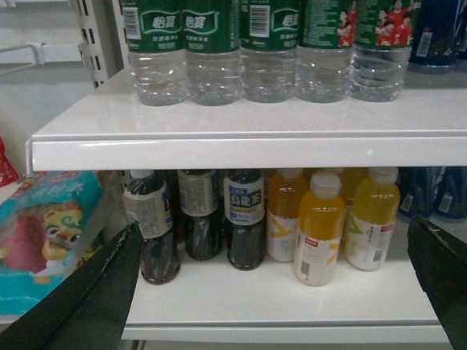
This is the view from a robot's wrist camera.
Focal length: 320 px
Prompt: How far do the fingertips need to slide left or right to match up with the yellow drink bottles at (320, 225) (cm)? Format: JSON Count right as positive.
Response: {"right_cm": 10.1}

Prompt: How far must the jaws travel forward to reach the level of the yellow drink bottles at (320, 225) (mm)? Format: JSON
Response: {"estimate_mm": 270}

